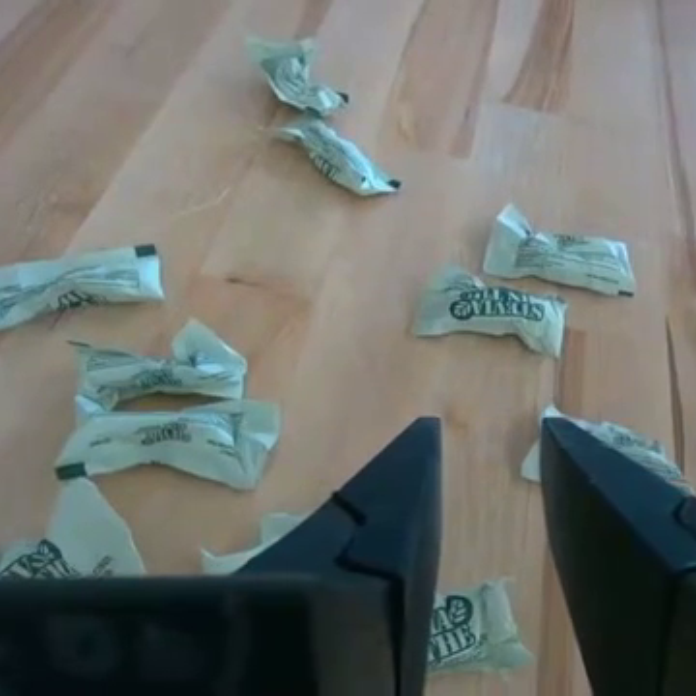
Question: If an outpainting tool extended the scene outward past the small wrapper at (4, 296), away from the pale green-and-white wrapper at (213, 441), which border would grow, left or right?
Answer: left

Question: To push the pale green-and-white wrapper at (213, 441) away from the packet at (584, 261), should I put my hand on the left or right side of the pale green-and-white wrapper at (213, 441), as seen from the camera?
Answer: right

Question: Cropping in from just one edge, from which edge, top or bottom, would the small wrapper at (4, 296) survive longer than the pale green-and-white wrapper at (213, 441)?
Answer: bottom

Question: Moving leftward in the image from the small wrapper at (4, 296), is the gripper heading away from or toward the packet at (584, 261)?
Answer: away from

Question: Cropping in from just one edge, from which edge, bottom or top, would the pale green-and-white wrapper at (213, 441) survive longer than the small wrapper at (4, 296)?
Answer: top

